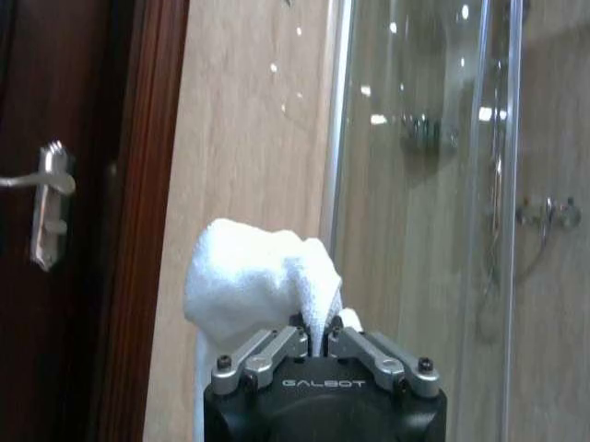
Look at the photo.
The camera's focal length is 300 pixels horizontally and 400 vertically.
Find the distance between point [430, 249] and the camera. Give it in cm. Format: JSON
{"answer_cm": 72.7}
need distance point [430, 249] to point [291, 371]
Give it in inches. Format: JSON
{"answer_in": 26.7}
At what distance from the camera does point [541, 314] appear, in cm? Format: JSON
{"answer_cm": 122.1}
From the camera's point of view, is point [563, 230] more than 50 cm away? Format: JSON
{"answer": true}
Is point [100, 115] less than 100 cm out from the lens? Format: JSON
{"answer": true}
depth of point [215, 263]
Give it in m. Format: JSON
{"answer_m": 0.205}
